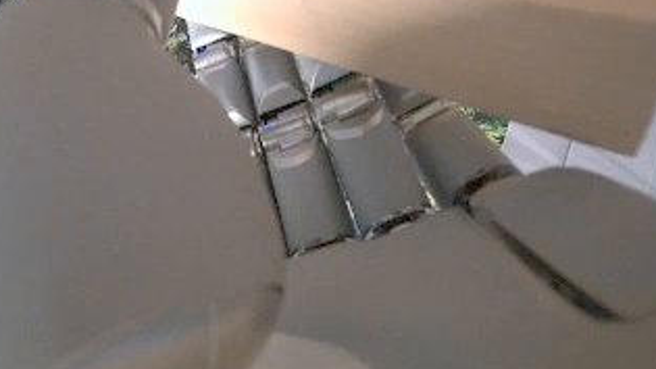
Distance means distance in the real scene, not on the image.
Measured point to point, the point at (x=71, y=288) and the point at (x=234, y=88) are 9 cm apart.
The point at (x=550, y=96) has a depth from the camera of 9 cm.
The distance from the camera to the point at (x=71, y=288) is 4 cm.
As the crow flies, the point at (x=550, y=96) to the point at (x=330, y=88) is 5 cm.
